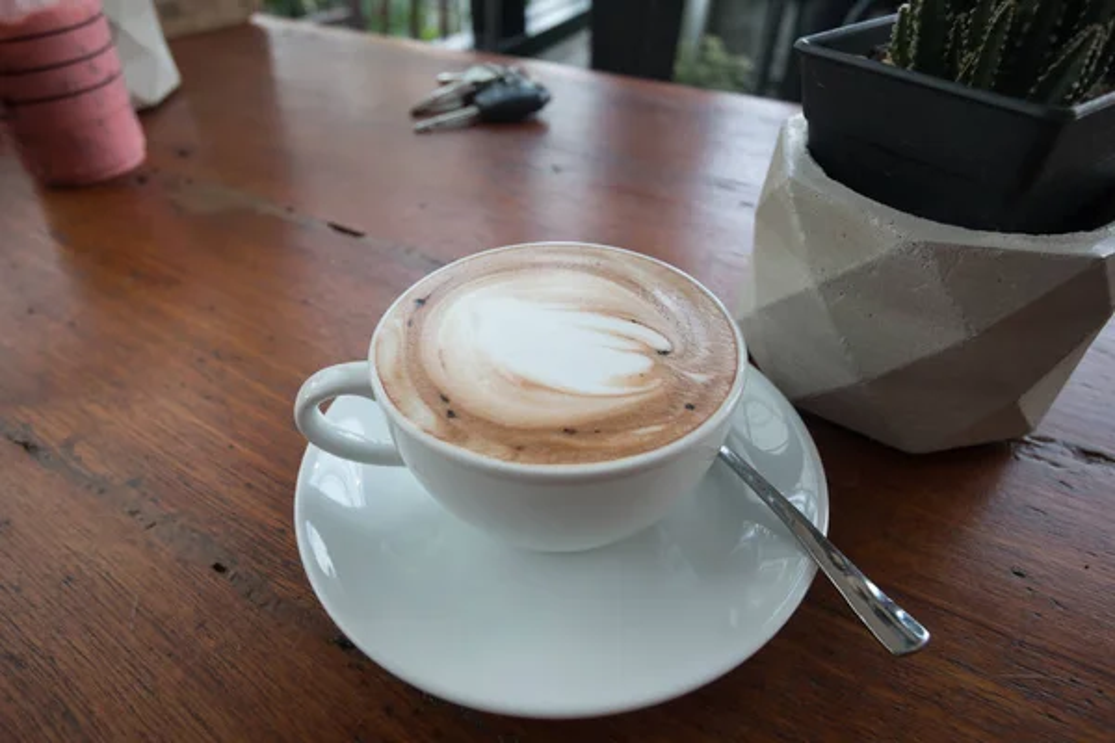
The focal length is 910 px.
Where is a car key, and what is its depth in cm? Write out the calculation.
Pixel: (493, 104)
Edges: (415, 129), (547, 90)
Size in pixels = sqrt((547 - 415)^2 + (129 - 90)^2) = 138 px
Real size: about 8.7 cm
Distance = focal length * real size / size in pixels = 910 * 8.7 / 138 = 57.4 cm
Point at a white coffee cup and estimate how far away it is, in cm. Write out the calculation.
Pixel: (517, 483)
Edges: (298, 428), (695, 483)
Size in pixels = sqrt((695 - 298)^2 + (483 - 428)^2) = 401 px
Real size: about 10.9 cm
Distance = focal length * real size / size in pixels = 910 * 10.9 / 401 = 24.7 cm
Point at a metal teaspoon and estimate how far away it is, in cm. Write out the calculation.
Pixel: (837, 567)
Edges: (721, 446), (917, 651)
Size in pixels = sqrt((917 - 721)^2 + (651 - 446)^2) = 284 px
Real size: about 7.9 cm
Distance = focal length * real size / size in pixels = 910 * 7.9 / 284 = 25.3 cm
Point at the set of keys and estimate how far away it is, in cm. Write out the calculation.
Pixel: (480, 99)
Edges: (411, 110), (547, 90)
Size in pixels = sqrt((547 - 411)^2 + (110 - 90)^2) = 137 px
Real size: about 8.9 cm
Distance = focal length * real size / size in pixels = 910 * 8.9 / 137 = 59.1 cm
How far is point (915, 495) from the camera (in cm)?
31.0
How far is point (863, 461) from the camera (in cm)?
32.3
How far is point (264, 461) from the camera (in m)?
0.321
